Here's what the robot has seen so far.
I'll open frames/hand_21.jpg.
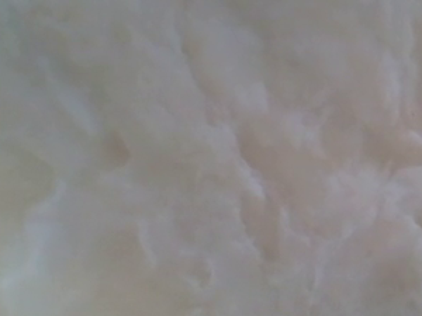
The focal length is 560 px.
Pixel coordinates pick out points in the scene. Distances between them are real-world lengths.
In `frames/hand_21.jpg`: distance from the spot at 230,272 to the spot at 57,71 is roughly 9.4 centimeters
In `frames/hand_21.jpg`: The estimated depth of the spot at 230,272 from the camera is 21.2 centimeters.
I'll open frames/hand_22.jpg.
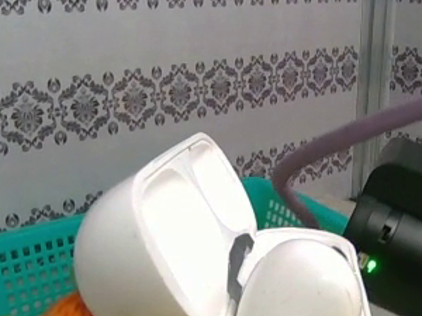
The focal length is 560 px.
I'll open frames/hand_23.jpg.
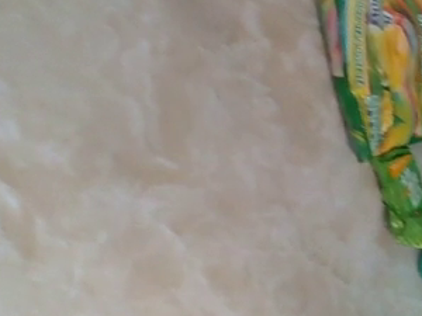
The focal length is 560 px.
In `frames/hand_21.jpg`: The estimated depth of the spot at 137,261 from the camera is 19.8 centimeters.
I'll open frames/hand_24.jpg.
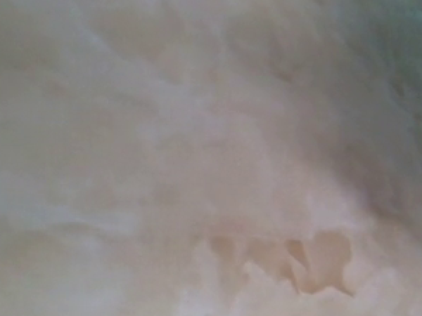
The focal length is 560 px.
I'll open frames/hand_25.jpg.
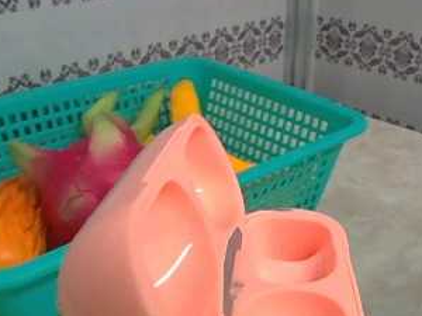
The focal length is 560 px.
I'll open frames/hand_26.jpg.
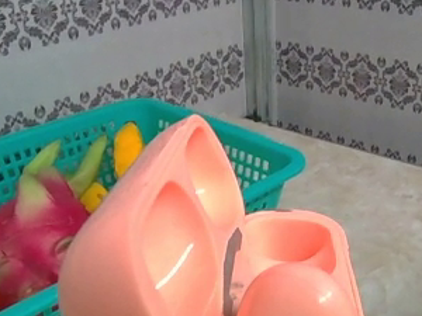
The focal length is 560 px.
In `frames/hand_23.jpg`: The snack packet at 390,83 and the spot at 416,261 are 14.5 centimeters apart.
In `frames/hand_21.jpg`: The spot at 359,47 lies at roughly 22.9 centimeters from the camera.
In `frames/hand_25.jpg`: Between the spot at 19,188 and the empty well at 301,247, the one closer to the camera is the empty well at 301,247.
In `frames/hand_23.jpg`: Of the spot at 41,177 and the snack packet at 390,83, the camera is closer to the spot at 41,177.
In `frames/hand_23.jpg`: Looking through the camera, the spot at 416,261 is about 42.6 centimeters away.
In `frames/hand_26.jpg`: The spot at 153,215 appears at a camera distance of 6.7 centimeters.
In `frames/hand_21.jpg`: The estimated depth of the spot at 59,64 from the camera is 18.5 centimeters.
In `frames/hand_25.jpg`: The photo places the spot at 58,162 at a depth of 44.2 centimeters.
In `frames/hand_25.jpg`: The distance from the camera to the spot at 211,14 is 76.0 centimeters.
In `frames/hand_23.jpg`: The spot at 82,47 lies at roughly 31.2 centimeters from the camera.
